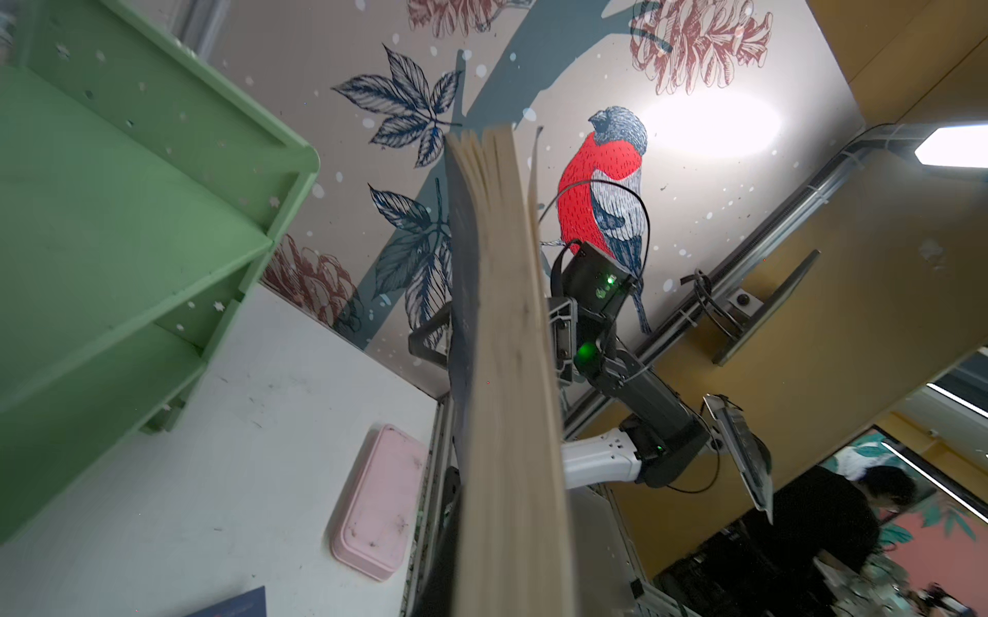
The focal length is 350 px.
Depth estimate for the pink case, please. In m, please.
Roughly 0.440 m.
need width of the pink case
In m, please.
Roughly 0.095 m.
